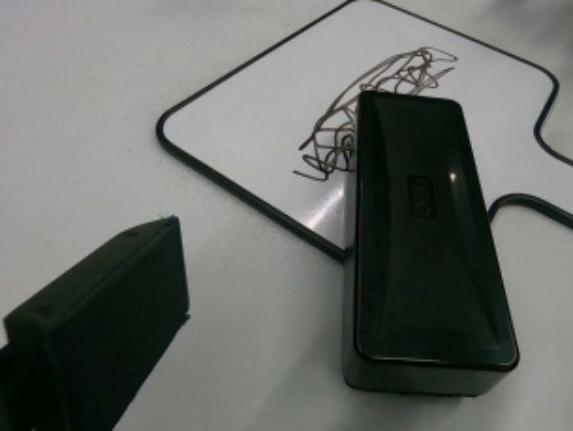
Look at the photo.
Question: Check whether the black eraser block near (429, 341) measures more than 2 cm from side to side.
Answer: Yes.

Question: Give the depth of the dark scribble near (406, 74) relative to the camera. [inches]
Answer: Maybe 9.9 in.

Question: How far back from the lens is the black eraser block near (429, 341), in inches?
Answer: 4.8 in.

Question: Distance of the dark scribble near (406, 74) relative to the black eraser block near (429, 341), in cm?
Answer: About 17.9 cm apart.

